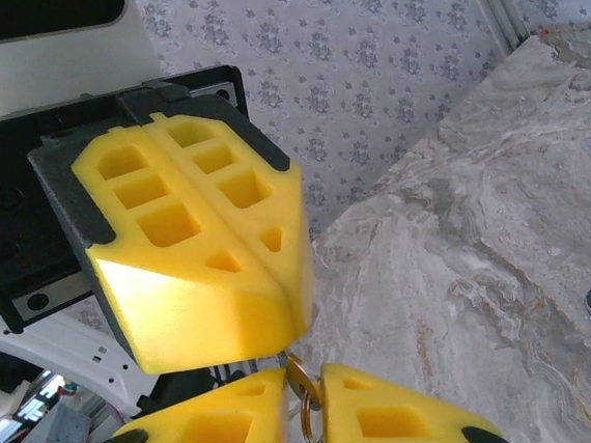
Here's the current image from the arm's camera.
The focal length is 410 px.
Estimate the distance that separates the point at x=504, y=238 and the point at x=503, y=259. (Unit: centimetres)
around 3.1 centimetres
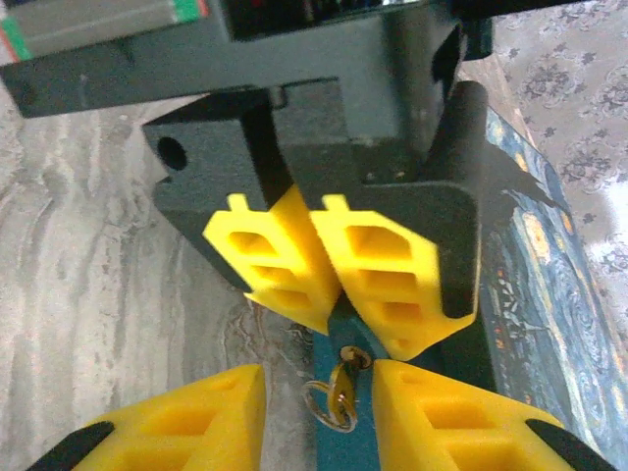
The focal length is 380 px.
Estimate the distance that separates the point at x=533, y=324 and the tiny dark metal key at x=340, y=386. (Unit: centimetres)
around 7.5 centimetres
